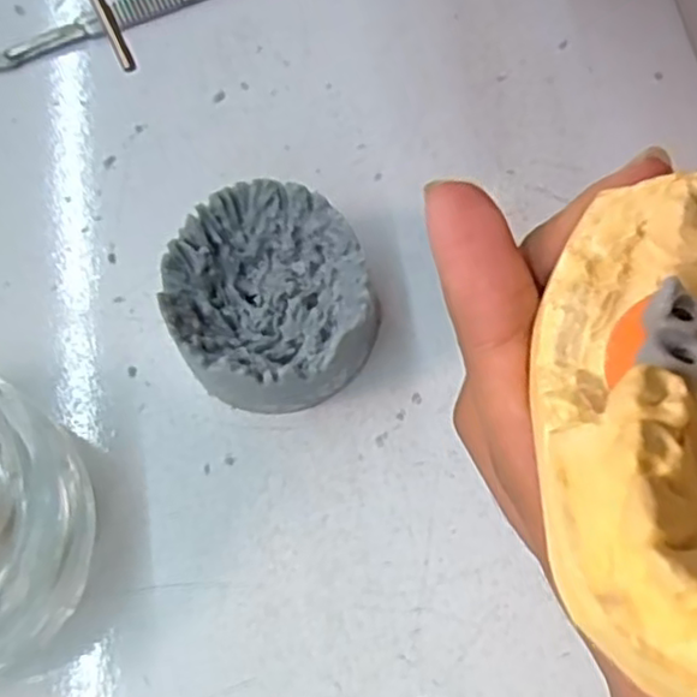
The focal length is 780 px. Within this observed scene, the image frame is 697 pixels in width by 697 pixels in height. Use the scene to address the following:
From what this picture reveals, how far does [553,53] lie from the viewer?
24.2 centimetres

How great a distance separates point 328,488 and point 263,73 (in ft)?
0.427

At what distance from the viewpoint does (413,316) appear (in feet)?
0.690

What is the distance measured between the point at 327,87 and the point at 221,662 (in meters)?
0.166

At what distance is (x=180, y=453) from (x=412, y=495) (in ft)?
0.197

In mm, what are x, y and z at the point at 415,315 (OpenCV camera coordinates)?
(18, -9, 210)

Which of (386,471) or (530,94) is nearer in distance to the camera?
(386,471)

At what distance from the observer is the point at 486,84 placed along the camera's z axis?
238mm

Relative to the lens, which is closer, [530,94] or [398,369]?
[398,369]

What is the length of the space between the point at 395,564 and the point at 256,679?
42 millimetres

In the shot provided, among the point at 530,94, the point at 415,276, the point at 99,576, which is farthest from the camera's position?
the point at 530,94

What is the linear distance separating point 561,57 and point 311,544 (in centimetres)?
16.4

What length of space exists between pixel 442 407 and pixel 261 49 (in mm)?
127

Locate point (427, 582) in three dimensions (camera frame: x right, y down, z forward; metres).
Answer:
(0.019, 0.056, 0.184)

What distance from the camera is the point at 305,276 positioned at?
0.206 meters

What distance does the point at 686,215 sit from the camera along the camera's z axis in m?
0.090

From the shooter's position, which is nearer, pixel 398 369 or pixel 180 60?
pixel 398 369

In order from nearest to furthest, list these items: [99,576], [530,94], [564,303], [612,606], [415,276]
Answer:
[612,606] < [564,303] < [99,576] < [415,276] < [530,94]

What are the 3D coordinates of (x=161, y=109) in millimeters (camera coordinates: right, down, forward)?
(-56, -71, 237)

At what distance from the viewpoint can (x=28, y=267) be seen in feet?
0.718

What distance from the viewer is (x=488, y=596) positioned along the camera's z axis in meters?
0.182

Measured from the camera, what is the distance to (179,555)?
0.187 m

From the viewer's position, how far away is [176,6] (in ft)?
0.825
